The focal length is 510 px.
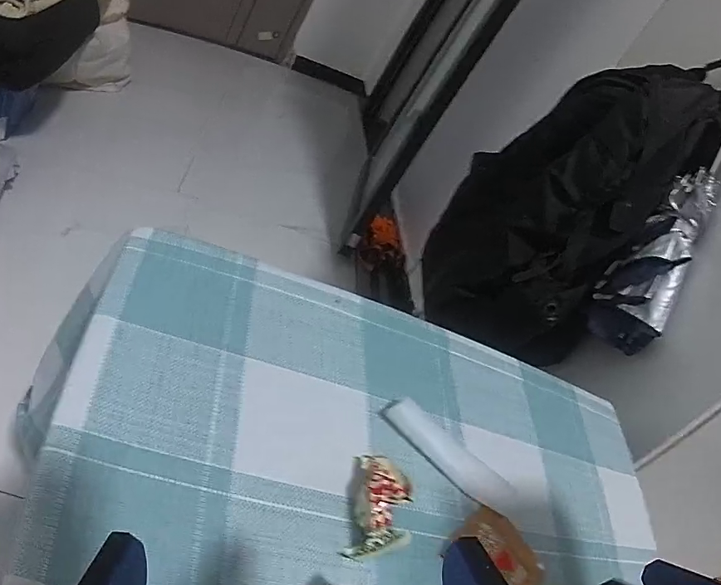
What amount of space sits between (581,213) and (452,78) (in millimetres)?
532

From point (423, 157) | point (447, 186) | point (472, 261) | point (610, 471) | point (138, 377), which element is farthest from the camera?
point (423, 157)

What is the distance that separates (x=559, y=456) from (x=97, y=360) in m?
0.32

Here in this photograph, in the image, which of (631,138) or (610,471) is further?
(631,138)

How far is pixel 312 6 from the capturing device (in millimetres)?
2073

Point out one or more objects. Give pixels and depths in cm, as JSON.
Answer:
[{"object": "foam strip", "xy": [450, 453], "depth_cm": 28.2}, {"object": "crumpled wrapper", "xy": [380, 507], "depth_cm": 21.9}]

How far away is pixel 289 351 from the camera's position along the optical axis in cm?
28.5

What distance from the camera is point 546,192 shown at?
0.50 meters

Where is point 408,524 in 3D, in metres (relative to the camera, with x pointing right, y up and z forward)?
(0.027, -0.117, 0.241)

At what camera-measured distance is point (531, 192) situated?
1.690ft

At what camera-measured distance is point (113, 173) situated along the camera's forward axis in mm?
1042

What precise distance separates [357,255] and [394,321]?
32.41 inches

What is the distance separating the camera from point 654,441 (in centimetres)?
44.9

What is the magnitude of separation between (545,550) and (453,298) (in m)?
0.36

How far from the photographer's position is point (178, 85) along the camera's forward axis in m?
1.56

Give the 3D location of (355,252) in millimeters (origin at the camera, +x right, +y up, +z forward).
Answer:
(-11, 90, 1155)

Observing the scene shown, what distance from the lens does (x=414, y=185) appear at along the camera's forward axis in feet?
4.20

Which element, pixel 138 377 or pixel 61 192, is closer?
pixel 138 377
